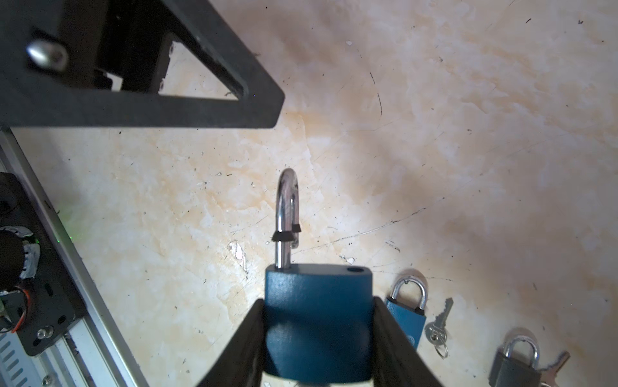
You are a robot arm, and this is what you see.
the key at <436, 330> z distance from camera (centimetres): 20.4
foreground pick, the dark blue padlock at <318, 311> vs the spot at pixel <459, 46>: dark blue padlock at <318, 311>
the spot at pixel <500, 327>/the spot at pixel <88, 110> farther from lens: spot at pixel <500, 327>
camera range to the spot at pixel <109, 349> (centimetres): 23.6
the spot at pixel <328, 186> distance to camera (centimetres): 22.9
